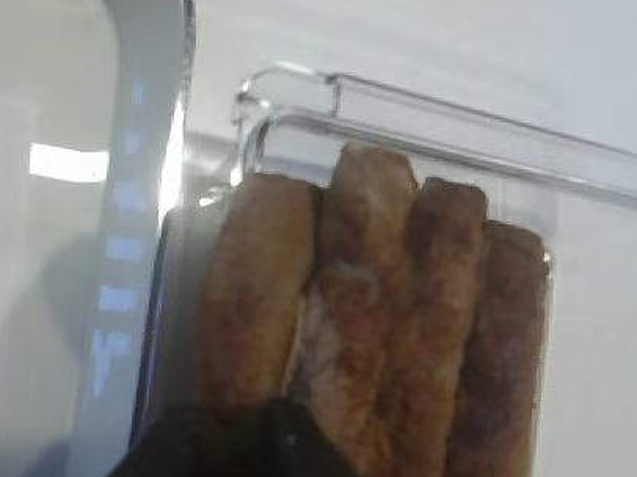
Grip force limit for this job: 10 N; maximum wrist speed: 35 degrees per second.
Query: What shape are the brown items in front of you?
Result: They are long and roughly cylindrical, like thick sticks or rolls.
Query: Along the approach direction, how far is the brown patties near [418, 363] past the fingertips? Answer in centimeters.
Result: 1.8
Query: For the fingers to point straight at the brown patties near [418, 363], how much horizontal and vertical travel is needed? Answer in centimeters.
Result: 3.3 right, 0.9 up
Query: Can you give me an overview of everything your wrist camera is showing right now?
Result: Several browned, elongated pieces of what looks like cooked food lie side by side in a clear or metallic-edged container on a pale surface. Another shiny-rimmed container or tray is partly visible on the left. A dark, blurry shape shows at the bottom edge, and the whole picture is a little soft.
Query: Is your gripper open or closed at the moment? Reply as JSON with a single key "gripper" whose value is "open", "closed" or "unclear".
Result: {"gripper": "unclear"}
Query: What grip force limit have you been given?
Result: 10 N
